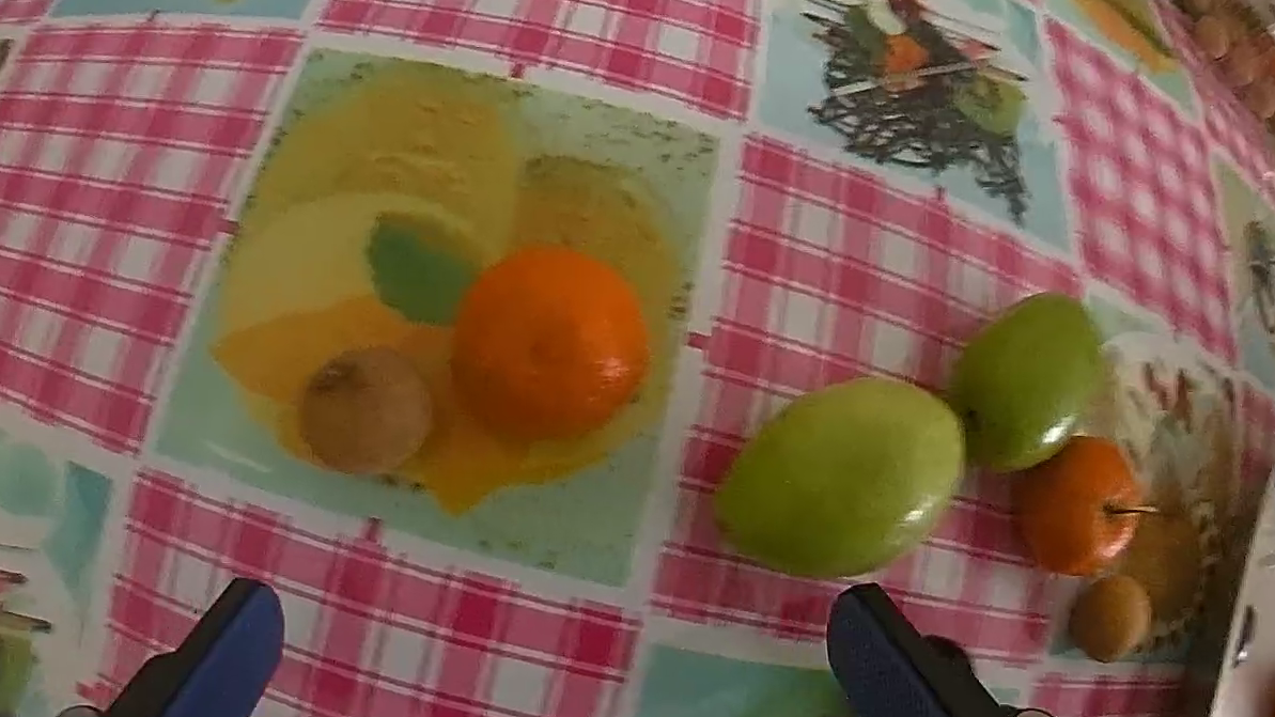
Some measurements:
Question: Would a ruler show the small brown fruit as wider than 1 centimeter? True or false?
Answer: True

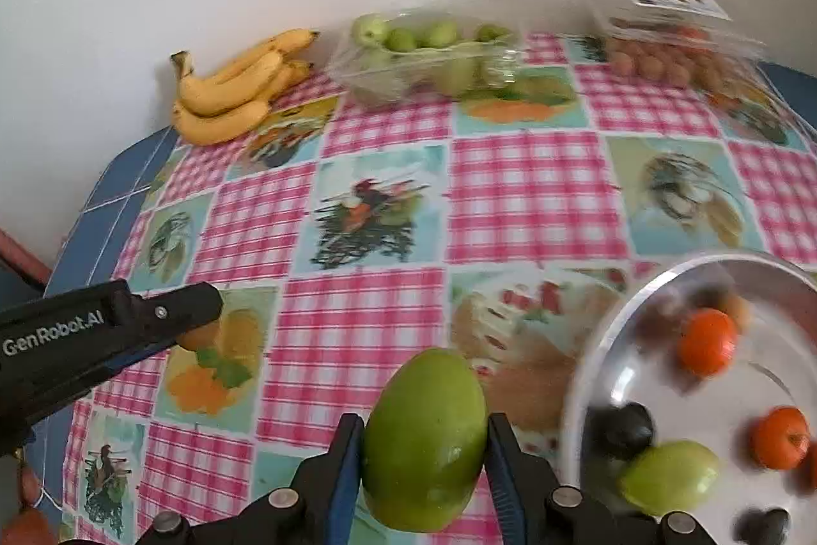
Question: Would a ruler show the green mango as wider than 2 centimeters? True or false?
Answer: True

